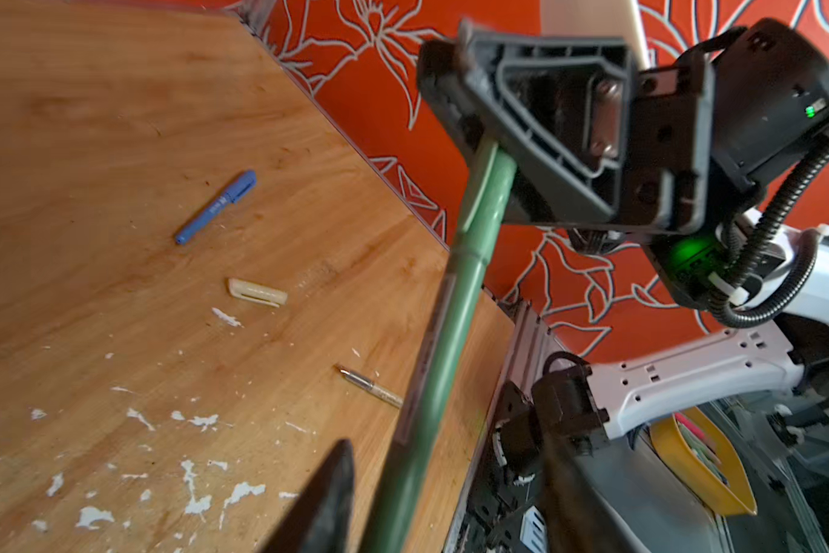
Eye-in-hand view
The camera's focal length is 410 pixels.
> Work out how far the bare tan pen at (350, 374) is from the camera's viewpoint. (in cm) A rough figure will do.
Around 43cm.
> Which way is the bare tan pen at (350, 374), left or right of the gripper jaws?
Left.
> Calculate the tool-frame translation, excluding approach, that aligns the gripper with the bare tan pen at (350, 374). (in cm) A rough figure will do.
Left by 10cm, down by 24cm.
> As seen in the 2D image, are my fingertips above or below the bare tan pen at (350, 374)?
Below.
